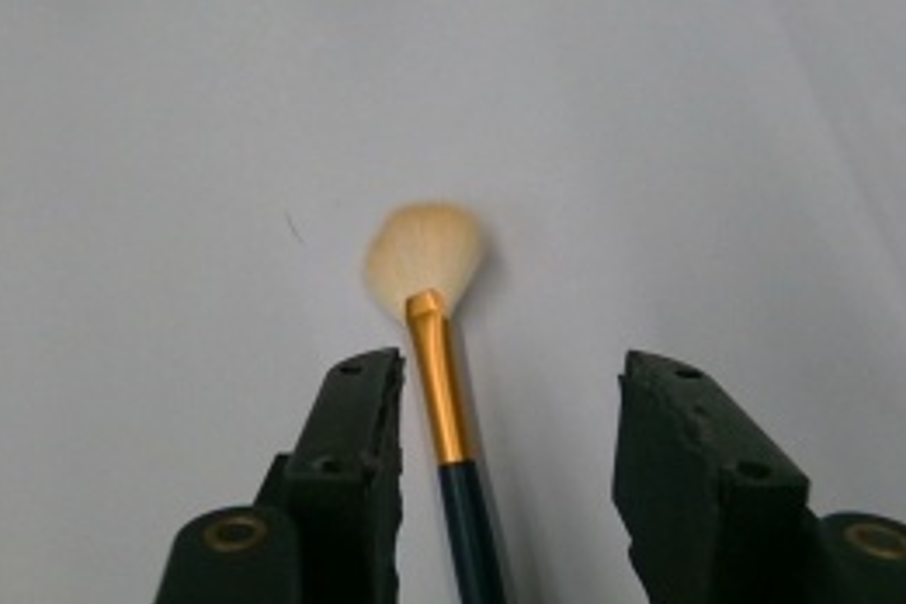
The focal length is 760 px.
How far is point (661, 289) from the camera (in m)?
0.154
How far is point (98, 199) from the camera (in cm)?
17.2
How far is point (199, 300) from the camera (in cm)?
16.2
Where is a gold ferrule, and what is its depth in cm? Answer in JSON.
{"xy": [425, 307], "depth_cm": 14.8}
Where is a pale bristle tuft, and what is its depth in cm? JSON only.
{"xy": [425, 255], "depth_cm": 14.9}
